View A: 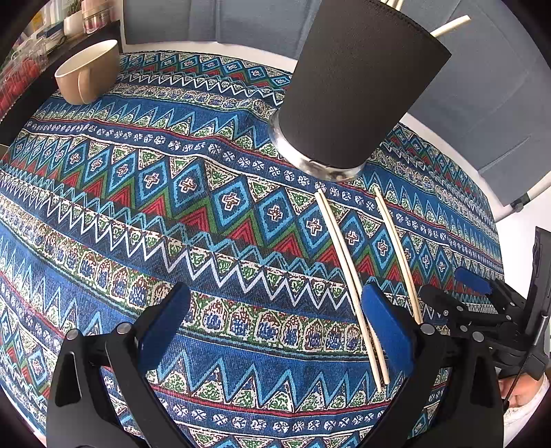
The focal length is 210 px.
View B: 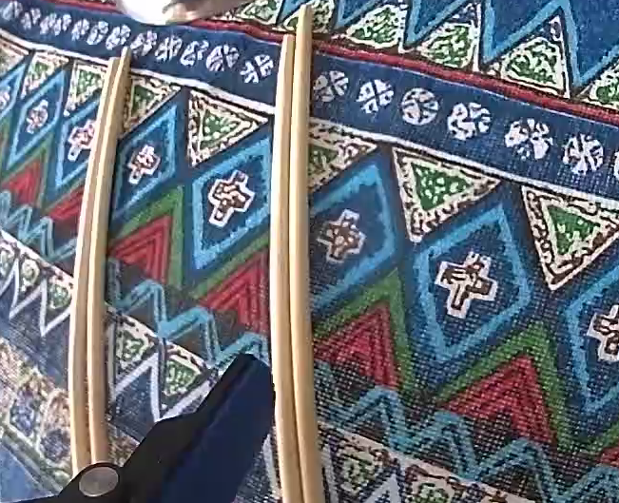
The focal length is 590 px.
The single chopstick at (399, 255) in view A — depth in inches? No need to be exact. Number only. 7
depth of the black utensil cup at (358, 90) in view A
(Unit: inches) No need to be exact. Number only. 5
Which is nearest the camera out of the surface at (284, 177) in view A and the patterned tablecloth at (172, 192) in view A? patterned tablecloth at (172, 192) in view A
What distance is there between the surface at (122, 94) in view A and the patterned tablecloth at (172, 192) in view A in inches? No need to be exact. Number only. 8
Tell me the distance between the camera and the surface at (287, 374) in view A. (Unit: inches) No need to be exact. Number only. 5
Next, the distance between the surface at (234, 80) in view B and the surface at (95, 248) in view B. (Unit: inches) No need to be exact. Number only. 3
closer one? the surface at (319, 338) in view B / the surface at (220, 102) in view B surface at (319, 338) in view B
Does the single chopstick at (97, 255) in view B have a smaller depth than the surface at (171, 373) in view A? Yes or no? No
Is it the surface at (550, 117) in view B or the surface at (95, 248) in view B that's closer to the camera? surface at (550, 117) in view B
